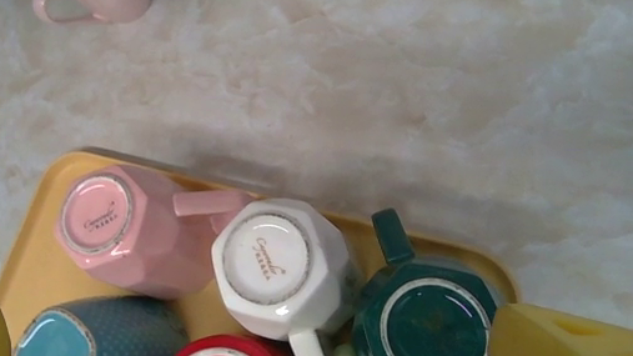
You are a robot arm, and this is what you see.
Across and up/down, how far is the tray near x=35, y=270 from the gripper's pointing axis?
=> left: 17.5 cm / down: 20.0 cm
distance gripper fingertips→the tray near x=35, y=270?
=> 36.7 cm
